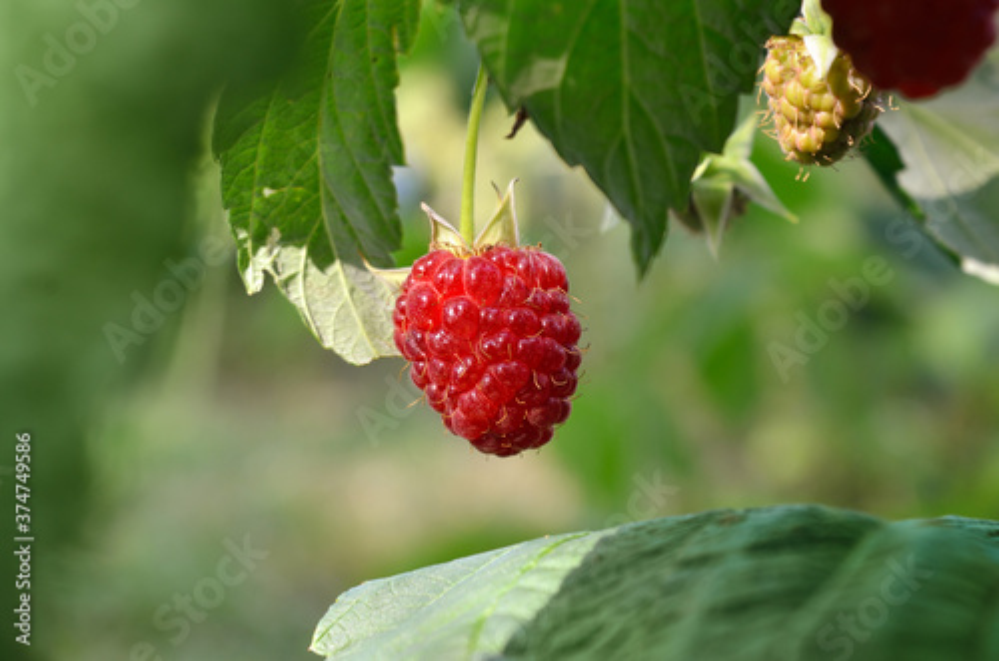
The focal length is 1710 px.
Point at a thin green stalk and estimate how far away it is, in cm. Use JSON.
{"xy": [472, 158], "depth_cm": 16.4}
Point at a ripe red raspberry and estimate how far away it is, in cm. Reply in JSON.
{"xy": [492, 344], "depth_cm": 17.5}
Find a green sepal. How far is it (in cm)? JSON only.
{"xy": [502, 222], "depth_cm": 18.2}
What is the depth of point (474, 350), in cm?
17.7
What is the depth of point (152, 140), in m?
0.088
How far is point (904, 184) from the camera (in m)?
0.176
